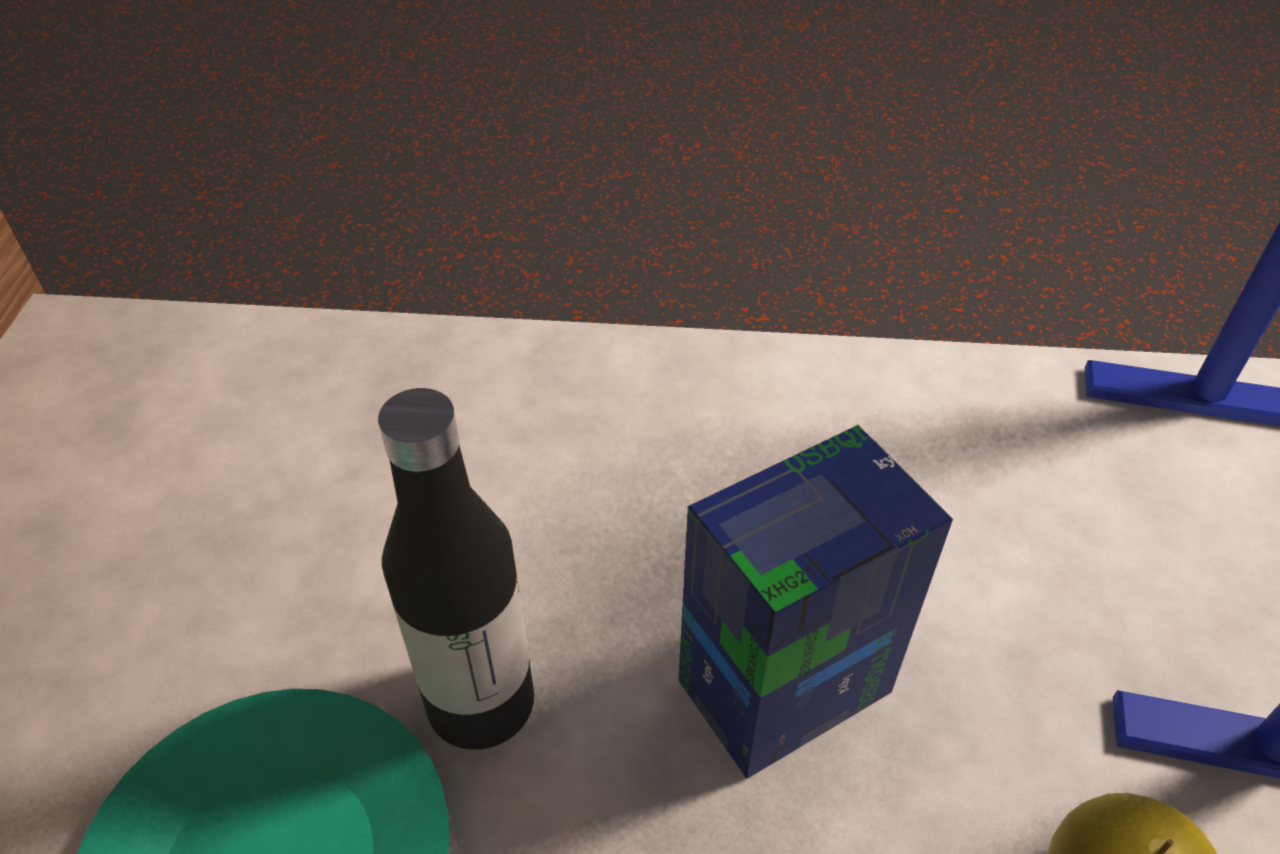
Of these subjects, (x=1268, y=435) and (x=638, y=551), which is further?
(x=1268, y=435)

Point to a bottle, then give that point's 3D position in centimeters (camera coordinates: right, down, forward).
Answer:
(452, 580), at (-8.2, 6.7, 46.4)

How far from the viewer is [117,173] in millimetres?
2002

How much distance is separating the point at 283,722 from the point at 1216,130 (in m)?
2.163

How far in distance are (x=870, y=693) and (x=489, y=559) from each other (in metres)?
0.234

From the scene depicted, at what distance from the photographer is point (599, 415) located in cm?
73.8

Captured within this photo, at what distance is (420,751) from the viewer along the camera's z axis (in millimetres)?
554

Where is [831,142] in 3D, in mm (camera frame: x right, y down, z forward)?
(373, -555, 2074)

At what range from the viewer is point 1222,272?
71.08 inches

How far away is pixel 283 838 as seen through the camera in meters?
0.535

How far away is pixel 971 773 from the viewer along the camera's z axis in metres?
0.563

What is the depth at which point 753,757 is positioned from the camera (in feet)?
1.781

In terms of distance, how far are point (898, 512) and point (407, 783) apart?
0.932 feet

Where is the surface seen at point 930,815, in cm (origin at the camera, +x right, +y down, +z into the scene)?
(14.9, 20.0, 54.7)

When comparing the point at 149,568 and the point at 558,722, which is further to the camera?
the point at 149,568

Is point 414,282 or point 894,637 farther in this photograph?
point 414,282

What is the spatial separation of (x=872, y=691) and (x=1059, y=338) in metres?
1.276

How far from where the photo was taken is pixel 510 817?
0.547 metres
